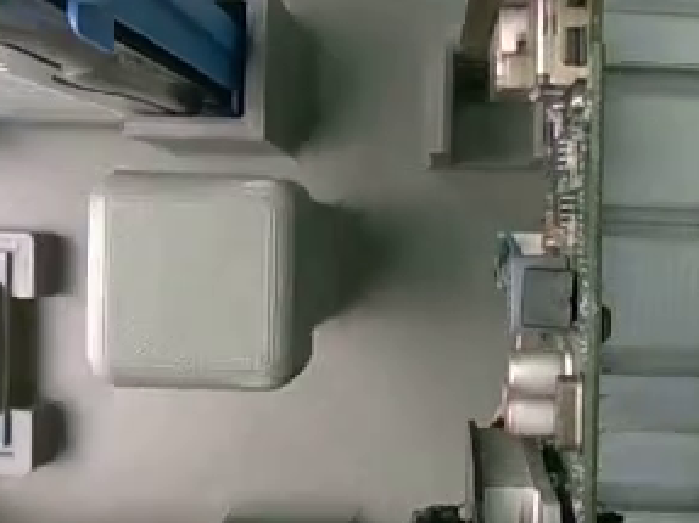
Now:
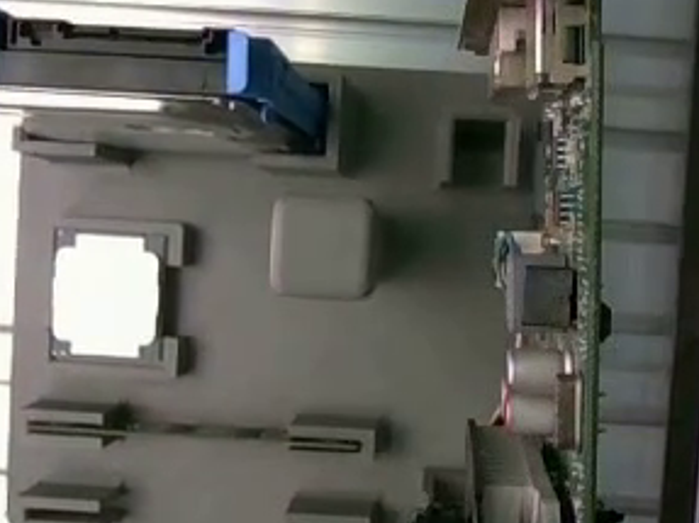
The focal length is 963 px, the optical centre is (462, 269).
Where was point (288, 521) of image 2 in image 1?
out of view
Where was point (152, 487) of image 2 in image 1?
out of view
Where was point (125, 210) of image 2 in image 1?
out of view
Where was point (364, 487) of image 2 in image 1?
out of view
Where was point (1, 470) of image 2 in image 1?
out of view
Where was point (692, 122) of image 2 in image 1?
out of view
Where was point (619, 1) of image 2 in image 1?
out of view
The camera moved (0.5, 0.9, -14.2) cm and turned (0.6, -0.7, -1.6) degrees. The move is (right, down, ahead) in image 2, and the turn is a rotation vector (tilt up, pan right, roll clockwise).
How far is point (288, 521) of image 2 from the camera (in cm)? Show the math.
Same point in image 1: out of view, so can't triangulate
Estimated depth ≈ 39.5 cm
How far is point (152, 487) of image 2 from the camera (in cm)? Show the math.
Same point in image 1: out of view, so can't triangulate
Estimated depth ≈ 41.3 cm
